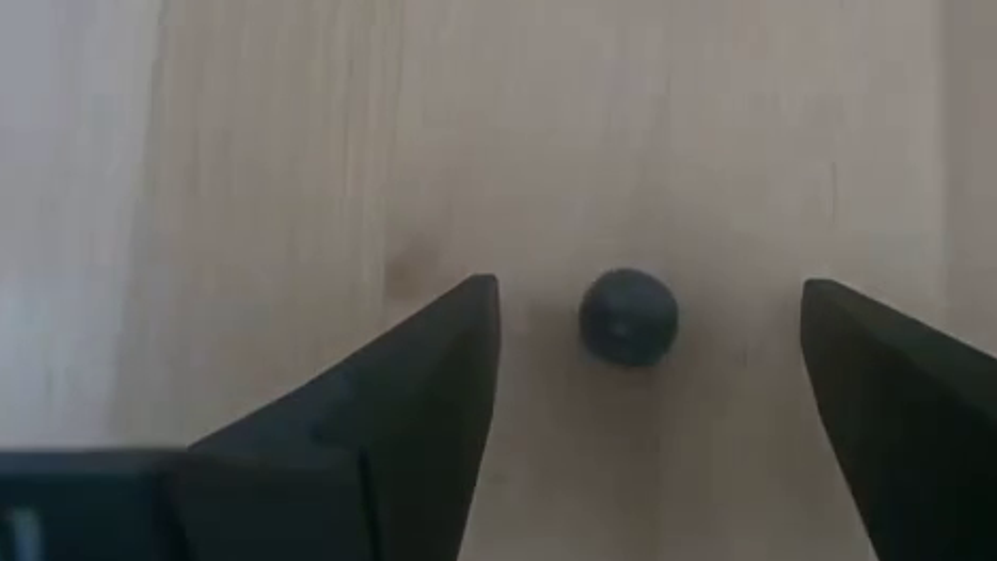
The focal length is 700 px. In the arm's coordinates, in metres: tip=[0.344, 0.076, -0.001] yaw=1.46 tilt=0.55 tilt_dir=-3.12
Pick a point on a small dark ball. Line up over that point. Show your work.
Small dark ball: pixel (630, 312)
Spot straight below the gripper: (660, 318)
Error right in the picture ≈ -0.005 m
Error up in the picture ≈ 0.001 m
Picture right, in the arm's axes = (cos(yaw), sin(yaw)) = (cos(1.46), sin(1.46)) = (0.111, 0.994)
Picture up, in the arm's axes = (-sin(yaw), cos(yaw)) = (-0.994, 0.111)
Move = error right × picture right + error up × picture up = -0.005 × (0.111, 0.994) + 0.001 × (-0.994, 0.111) = (-0.002, -0.005) m
Target = tip + move = (0.344, 0.076) + (-0.002, -0.005) = (0.342, 0.071) m
Distance to move = √((-0.002)² + (-0.005)²) = 0.005 m
Lined up already (within 0.02 m)? 0.005 < 0.02, so yes
